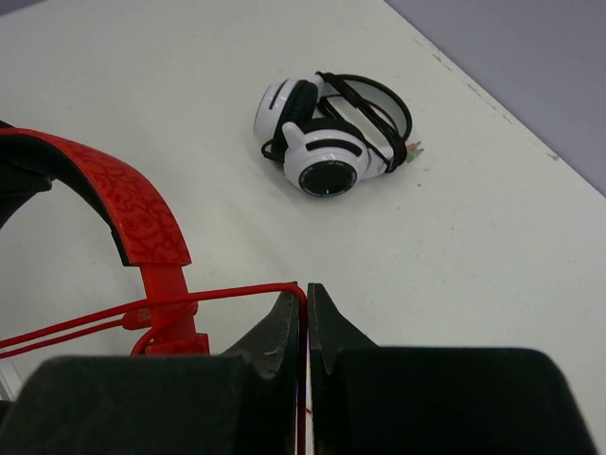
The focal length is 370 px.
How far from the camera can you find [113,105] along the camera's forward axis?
492mm

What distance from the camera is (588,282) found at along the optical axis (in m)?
0.461

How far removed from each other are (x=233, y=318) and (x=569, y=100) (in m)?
0.507

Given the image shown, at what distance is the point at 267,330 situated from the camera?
0.094 metres

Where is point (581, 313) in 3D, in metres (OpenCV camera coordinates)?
(0.332, 0.101, 0.445)

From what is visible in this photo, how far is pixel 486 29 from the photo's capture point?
1.693ft

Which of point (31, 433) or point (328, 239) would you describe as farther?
point (328, 239)

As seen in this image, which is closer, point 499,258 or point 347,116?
point 499,258

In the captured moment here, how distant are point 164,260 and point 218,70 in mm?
466

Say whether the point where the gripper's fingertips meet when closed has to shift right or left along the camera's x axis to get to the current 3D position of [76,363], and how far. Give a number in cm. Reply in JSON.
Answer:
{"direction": "left", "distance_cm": 1.9}

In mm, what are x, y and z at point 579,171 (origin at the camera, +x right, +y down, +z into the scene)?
(387, -84, 523)

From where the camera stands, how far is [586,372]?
41.9cm

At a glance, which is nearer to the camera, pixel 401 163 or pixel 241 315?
pixel 241 315

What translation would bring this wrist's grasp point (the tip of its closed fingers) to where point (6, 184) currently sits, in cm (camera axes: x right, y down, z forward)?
(-14.1, -4.5, 2.6)

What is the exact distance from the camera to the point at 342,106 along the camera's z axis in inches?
20.62

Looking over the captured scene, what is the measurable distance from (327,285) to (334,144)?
158 millimetres

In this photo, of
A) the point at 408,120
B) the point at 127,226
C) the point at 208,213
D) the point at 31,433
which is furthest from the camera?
the point at 408,120

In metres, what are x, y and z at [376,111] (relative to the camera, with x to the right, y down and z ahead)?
(0.092, -0.159, 0.497)

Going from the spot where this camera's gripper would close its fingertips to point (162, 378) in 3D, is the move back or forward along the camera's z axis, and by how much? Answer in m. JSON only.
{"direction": "back", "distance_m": 0.116}

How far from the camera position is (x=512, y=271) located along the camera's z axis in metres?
0.457

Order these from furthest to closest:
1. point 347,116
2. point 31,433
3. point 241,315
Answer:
point 347,116 → point 241,315 → point 31,433

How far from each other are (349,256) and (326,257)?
1.12 inches

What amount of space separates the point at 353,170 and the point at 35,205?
0.371 metres

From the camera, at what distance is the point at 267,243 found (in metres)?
0.440

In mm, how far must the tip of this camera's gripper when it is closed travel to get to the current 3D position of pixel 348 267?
295

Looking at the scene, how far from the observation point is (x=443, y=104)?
547 mm

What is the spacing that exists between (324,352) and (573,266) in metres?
0.513
